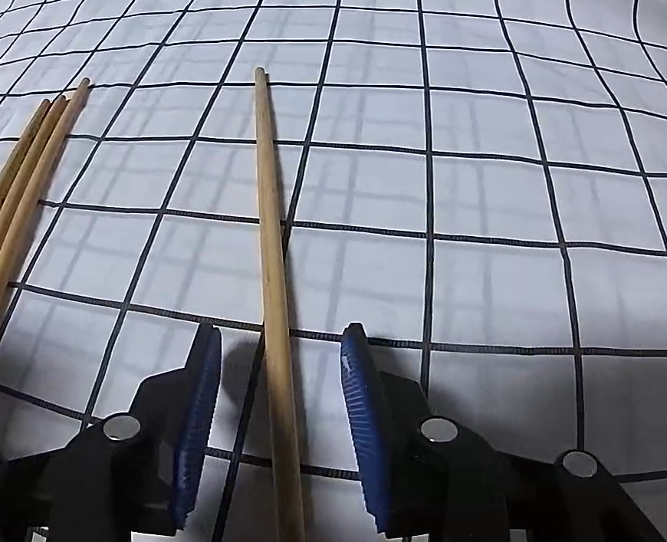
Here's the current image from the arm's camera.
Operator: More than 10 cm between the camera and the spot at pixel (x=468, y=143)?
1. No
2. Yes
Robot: 2. Yes
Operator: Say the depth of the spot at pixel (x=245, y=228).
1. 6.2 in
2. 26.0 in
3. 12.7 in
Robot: 1. 6.2 in
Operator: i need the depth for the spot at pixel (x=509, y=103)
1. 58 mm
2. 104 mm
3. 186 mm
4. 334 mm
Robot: 3. 186 mm
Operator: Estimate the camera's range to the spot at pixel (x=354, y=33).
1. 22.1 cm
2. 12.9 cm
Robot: 1. 22.1 cm
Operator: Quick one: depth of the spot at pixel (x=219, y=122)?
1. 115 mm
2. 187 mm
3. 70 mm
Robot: 2. 187 mm
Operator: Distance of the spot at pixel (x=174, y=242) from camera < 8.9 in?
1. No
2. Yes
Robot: 2. Yes
